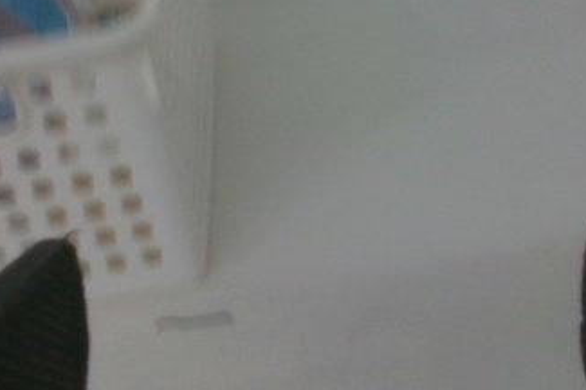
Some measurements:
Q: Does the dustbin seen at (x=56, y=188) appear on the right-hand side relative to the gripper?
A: No
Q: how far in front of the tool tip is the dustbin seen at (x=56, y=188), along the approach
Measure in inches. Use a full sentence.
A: Along the gripper's pointing direction, the dustbin seen at (x=56, y=188) lies ahead of the fingertips by 6.5 in.
